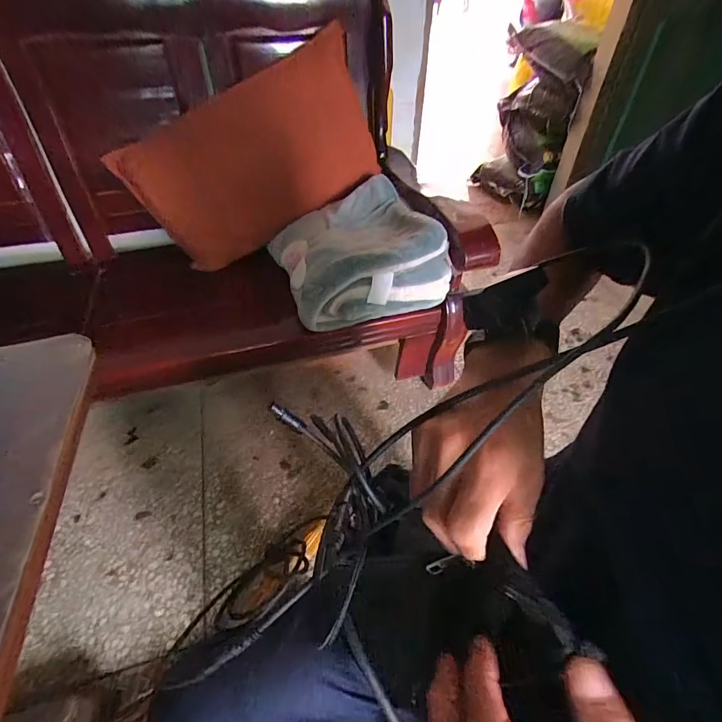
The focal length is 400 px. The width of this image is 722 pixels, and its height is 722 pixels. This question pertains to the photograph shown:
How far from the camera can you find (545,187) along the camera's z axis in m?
2.046

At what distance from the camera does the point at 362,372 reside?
1326 mm

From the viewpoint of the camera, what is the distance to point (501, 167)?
2.151 meters

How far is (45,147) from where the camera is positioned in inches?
42.16

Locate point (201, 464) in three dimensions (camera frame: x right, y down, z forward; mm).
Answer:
(-428, 278, 1086)

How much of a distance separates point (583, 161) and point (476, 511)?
2.213 meters

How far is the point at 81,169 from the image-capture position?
1089mm

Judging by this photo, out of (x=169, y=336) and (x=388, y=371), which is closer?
(x=169, y=336)

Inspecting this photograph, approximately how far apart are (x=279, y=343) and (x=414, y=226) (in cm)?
41.3

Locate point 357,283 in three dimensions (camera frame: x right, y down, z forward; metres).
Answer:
(-0.007, -0.171, 0.894)

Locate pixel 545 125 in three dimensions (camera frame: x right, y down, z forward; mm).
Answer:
(858, -1095, 1872)

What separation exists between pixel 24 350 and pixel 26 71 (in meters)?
0.947

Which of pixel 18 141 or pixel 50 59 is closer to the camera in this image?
pixel 50 59

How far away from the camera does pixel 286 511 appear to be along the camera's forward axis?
99.4 cm

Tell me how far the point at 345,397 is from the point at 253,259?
49.0 centimetres

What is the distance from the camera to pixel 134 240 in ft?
3.897

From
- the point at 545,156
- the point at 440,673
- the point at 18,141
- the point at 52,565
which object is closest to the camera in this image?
the point at 440,673

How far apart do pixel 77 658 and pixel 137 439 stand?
496 millimetres

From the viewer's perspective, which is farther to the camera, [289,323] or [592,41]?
[592,41]

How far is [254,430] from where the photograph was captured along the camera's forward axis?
1.144 meters

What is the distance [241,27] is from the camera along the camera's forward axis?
2.831ft

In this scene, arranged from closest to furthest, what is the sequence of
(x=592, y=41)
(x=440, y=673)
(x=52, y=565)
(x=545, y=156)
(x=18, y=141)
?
(x=440, y=673), (x=52, y=565), (x=18, y=141), (x=592, y=41), (x=545, y=156)

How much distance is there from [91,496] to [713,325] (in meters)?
1.235
